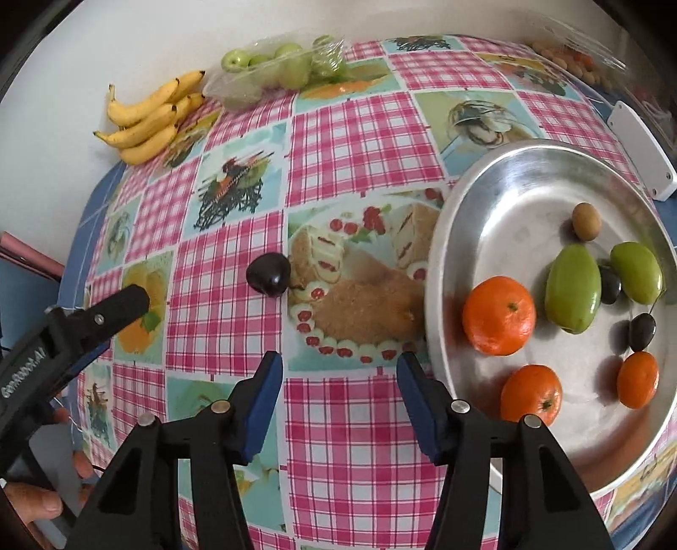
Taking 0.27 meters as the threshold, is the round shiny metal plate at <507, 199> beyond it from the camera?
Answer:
no
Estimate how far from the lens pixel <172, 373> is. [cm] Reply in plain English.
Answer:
The distance from the camera to pixel <172, 373> is 18.5 centimeters.
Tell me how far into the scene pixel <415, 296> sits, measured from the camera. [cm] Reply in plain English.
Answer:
Pixel <415, 296> lies at roughly 15.0 centimeters from the camera.
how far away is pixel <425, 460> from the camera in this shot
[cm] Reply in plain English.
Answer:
Looking through the camera, pixel <425, 460> is about 12.0 centimeters away.
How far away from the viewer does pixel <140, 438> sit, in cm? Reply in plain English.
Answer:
Along the camera's viewing axis, pixel <140, 438> is 5.1 centimeters out.
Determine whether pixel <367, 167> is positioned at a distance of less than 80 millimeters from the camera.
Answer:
no
